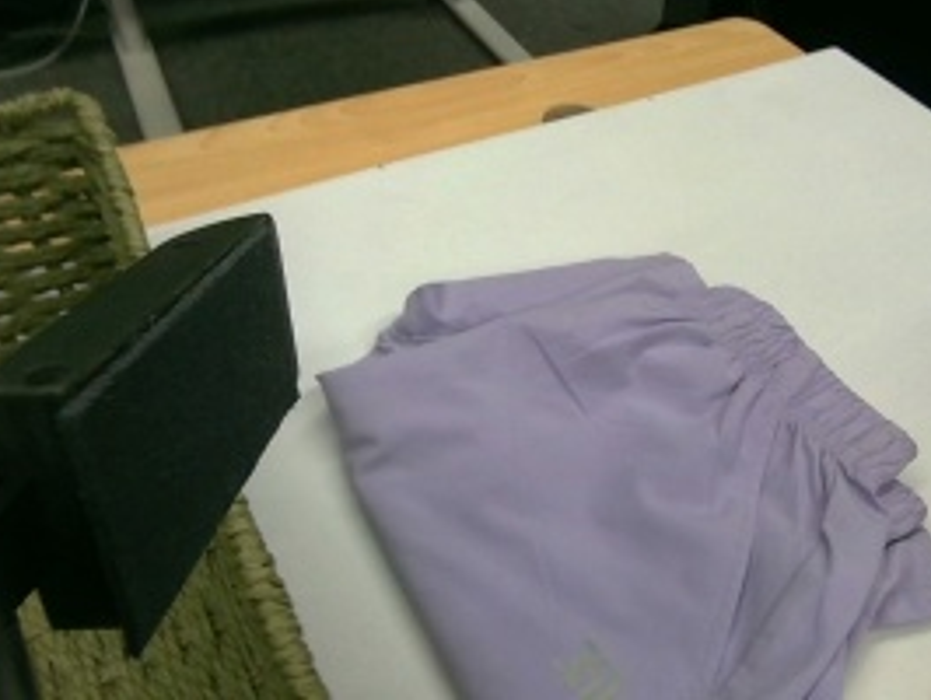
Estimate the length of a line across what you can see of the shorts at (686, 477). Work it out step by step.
Real size ≈ 22.2 cm
Edge pixels: (351, 477), (901, 477)
Size in pixels = 901 - 351 = 550 px
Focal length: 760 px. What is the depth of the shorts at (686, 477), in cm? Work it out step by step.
Distance from the camera = focal length · real size / size in pixels = 760 · 22.2 / 550 = 30.7 cm
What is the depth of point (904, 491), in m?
0.32
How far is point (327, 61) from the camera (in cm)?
167.0
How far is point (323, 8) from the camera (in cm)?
183.0
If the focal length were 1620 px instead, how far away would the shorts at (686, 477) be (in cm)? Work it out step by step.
Distance from the camera = focal length · real size / size in pixels = 1620 · 22.2 / 550 = 65.4 cm
